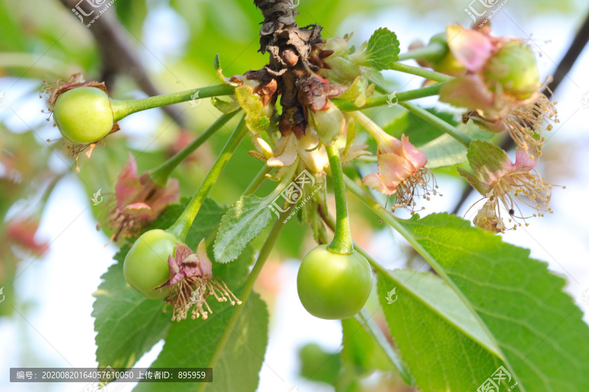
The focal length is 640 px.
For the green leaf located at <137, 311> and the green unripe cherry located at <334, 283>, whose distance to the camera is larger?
Looks like the green leaf.
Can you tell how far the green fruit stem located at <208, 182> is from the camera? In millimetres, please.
That's 75 millimetres.
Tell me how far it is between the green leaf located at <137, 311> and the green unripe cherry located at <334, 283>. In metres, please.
About 0.034 metres.
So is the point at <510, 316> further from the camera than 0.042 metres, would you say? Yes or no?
Yes.
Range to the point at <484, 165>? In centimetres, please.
7.4 centimetres.
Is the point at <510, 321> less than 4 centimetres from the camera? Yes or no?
No.
